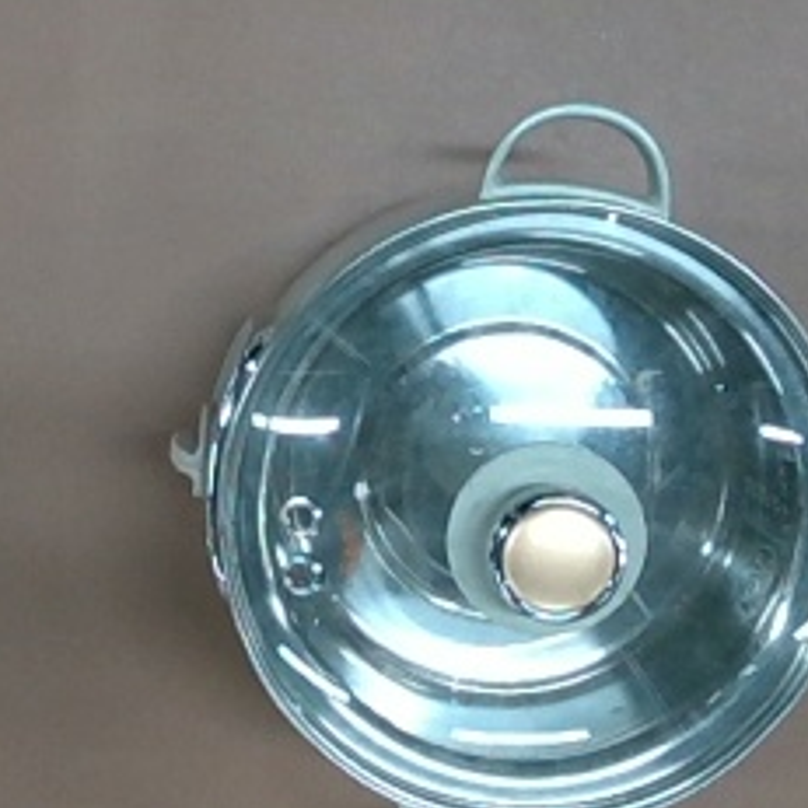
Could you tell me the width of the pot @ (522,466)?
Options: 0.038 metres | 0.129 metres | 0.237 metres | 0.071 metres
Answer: 0.237 metres
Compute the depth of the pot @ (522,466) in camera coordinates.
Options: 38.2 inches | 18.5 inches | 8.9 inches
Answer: 18.5 inches
